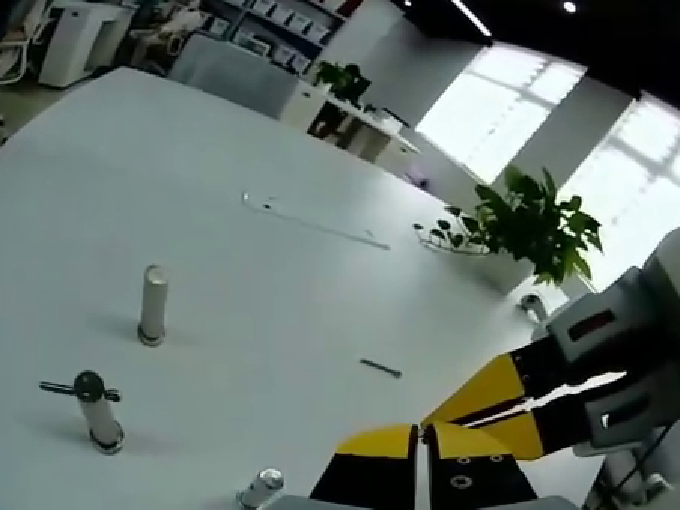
depth from camera for the loose cotter pin at pixel <379, 366>
Measure in cm.
=> 33.3 cm
Estimate the distance from the camera to point <479, 461>. Measure in cm.
=> 6.7 cm
Judging from the image, how far is the loose cotter pin at pixel <379, 366> from point <233, 118> (cm)?
=> 73.1 cm
Quick one: point <185, 130> or point <251, 259>, which is farther out from the camera?
=> point <185, 130>
